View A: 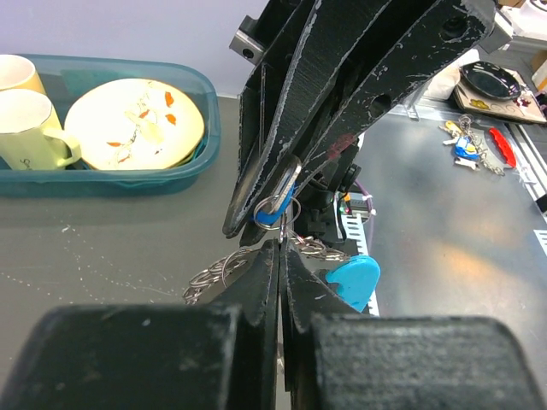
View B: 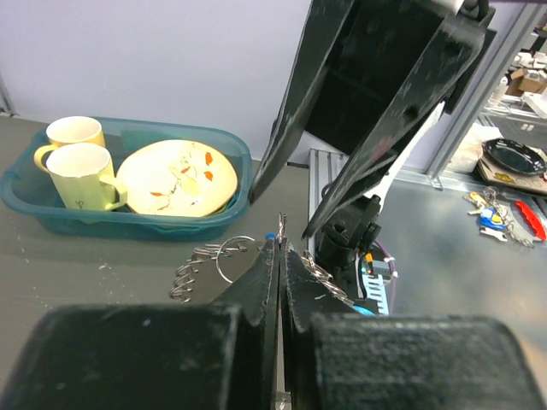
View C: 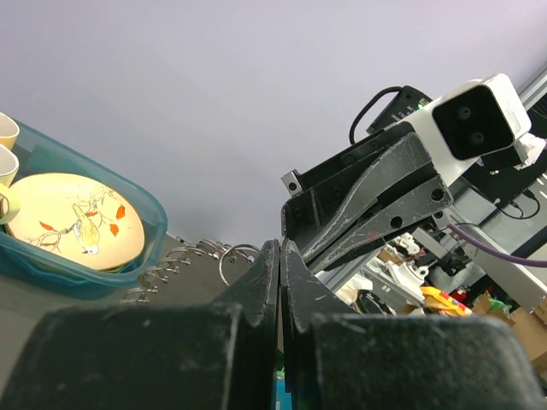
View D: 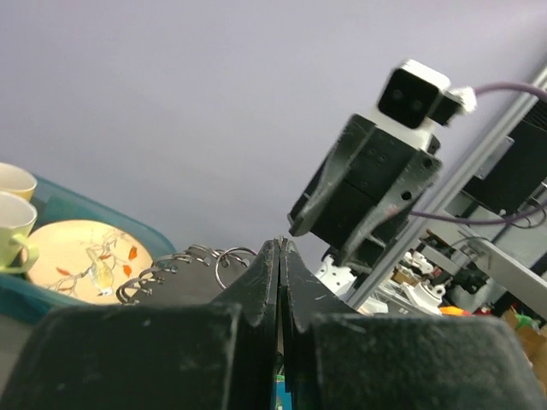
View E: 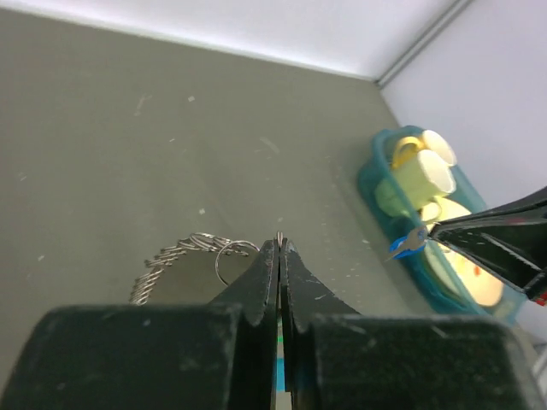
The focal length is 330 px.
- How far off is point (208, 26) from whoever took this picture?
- About 56.2 centimeters
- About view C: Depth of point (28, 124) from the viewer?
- About 67.3 centimeters
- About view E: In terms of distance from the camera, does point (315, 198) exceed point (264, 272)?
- Yes
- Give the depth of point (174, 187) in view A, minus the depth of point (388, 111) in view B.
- 35.9 centimeters
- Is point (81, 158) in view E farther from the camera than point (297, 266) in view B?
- Yes
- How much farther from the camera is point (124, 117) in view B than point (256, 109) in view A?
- 60.0 centimeters
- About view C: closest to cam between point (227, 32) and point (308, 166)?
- Point (227, 32)
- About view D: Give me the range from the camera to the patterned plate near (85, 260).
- About 55.0 centimeters
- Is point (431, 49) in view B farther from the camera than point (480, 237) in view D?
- No
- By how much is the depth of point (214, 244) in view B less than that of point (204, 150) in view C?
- 15.7 centimeters
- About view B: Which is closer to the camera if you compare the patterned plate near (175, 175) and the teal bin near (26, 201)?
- The teal bin
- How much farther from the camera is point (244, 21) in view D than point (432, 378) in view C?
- 57.5 centimeters
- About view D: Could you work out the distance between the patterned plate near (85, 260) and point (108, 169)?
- About 24.0 centimeters
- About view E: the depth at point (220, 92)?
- About 53.4 centimeters
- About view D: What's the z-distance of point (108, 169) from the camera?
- About 71.3 centimeters
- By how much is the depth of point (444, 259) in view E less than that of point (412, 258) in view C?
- 91.1 centimeters
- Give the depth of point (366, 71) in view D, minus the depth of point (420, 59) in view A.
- 53.0 centimeters
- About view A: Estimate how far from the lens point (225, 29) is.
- About 62.3 centimeters
